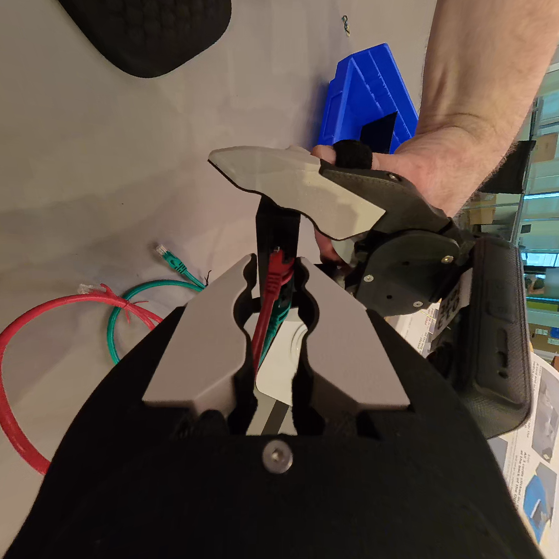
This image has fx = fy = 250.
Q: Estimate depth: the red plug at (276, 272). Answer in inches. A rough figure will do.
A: Approx. 6 inches.
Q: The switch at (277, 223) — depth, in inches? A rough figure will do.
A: Approx. 6 inches.
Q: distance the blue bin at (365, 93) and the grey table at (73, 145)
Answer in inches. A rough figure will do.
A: Approx. 19 inches.
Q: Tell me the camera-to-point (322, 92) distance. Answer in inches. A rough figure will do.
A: Approx. 18 inches.
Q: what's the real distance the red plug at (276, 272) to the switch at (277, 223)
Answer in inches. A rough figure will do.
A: Approx. 1 inch.
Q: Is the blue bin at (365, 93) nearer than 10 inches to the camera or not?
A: No.
